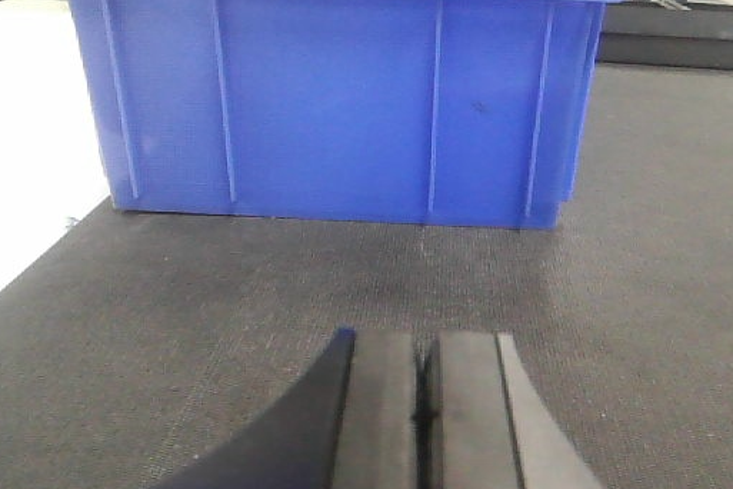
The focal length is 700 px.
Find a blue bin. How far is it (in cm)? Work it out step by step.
Position in the image: (333, 89)
Endpoints: (81, 60), (591, 84)
Size in the image = √((591 − 81)² + (84 − 60)²) = 511 px
Actual size ≈ 32.0 cm
Depth = focal length × actual size / size in the image = 700 × 32.0 / 511 = 43.8 cm
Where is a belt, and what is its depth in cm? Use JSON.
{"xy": [709, 289], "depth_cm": 43.0}
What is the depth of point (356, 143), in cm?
46.5
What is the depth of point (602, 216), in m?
0.524
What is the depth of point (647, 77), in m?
0.952
